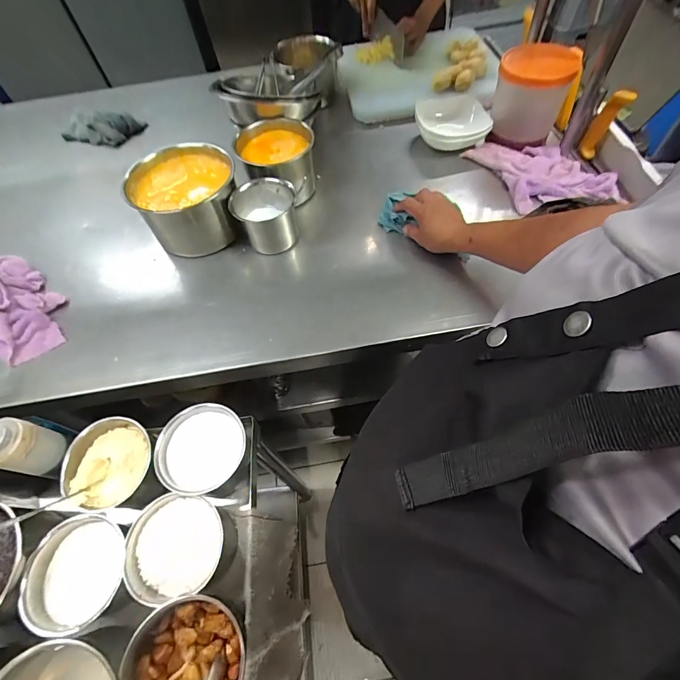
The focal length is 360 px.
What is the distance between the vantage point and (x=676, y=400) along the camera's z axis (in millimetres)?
131

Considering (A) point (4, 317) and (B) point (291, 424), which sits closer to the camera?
(A) point (4, 317)

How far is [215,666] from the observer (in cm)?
39.1

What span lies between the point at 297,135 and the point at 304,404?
0.584 m

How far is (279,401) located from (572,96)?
918 millimetres

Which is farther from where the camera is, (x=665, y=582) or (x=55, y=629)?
(x=55, y=629)

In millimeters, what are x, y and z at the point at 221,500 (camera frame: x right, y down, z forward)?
(-178, 242, 546)

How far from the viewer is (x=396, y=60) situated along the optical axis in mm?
1097

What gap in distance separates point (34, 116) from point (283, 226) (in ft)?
3.852

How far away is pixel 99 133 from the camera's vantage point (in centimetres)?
91.5

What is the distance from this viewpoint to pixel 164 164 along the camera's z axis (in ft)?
2.212

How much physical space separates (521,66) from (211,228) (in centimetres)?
73.9

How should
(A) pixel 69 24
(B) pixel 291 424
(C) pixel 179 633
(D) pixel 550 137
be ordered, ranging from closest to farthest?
(C) pixel 179 633 → (D) pixel 550 137 → (B) pixel 291 424 → (A) pixel 69 24

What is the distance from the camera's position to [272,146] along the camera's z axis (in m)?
0.739

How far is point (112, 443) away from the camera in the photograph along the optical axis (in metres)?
0.511

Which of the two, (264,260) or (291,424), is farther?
(291,424)

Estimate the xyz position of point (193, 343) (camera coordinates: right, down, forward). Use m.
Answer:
(-0.243, 0.006, 0.602)

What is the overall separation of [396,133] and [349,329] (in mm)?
630

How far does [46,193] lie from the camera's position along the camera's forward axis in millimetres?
831

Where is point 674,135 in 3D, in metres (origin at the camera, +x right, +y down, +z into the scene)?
(1.677, -1.025, 1.816)

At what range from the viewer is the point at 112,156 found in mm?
930

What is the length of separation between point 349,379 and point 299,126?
0.555 meters

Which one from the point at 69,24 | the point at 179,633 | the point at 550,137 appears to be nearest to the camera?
the point at 179,633
